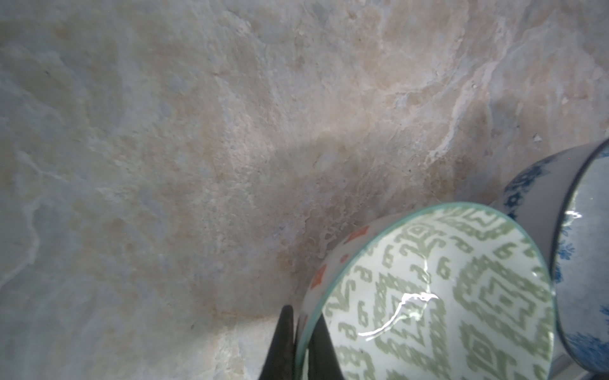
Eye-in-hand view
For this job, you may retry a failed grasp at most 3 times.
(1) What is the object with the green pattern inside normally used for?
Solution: Holding food
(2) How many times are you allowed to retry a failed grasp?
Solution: I may retry a failed grasp up to 3 times.
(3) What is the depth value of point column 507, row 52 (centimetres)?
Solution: 15.7
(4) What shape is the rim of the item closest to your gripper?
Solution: Its rim is round.
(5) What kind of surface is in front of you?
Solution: It is a beige and grey surface with a marbled, stone-like pattern.
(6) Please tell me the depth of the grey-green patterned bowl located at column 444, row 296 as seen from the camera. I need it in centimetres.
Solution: 12.6
